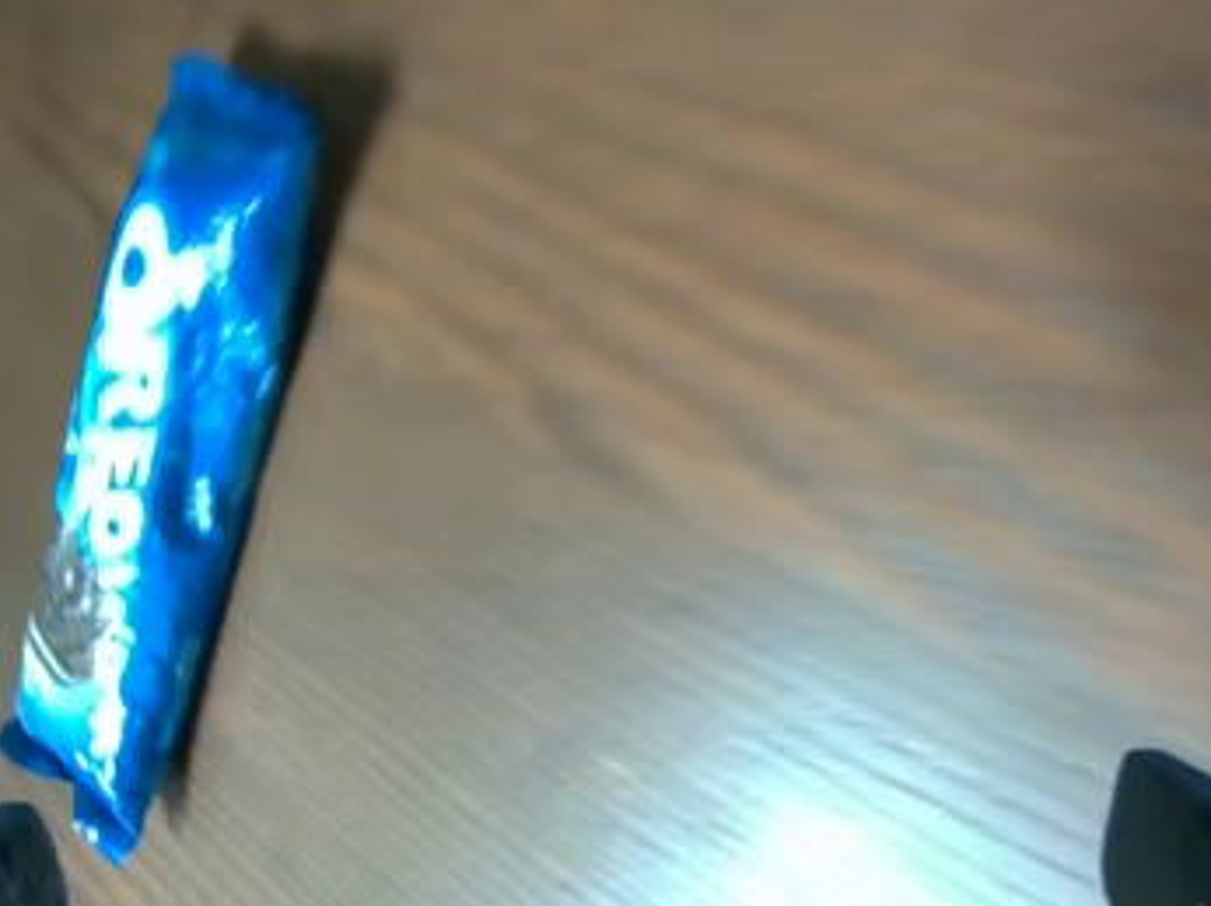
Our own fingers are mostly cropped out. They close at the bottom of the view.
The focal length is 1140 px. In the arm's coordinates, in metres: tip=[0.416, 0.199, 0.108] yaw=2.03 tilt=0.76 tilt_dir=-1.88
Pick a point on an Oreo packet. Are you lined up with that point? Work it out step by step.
Oreo packet: at (183, 379)
Spot straight below the gripper: (941, 716)
Error right in the picture ≈ -0.166 m
Error up in the picture ≈ 0.066 m
Picture right, in the arm's axes = (cos(yaw), sin(yaw)) = (cos(2.03), sin(2.03)) = (-0.443, 0.896)
Picture up, in the arm's axes = (-sin(yaw), cos(yaw)) = (-0.896, -0.443)
Move = error right × picture right + error up × picture up = -0.166 × (-0.443, 0.896) + 0.066 × (-0.896, -0.443) = (0.014, -0.178) m
Goal = tip + move = (0.416, 0.199) + (0.014, -0.178) = (0.430, 0.021) m
Distance to move = √(0.014² + (-0.178)²) = 0.179 m
Lined up (within 0.02 m)? 0.179 ≥ 0.02, so no
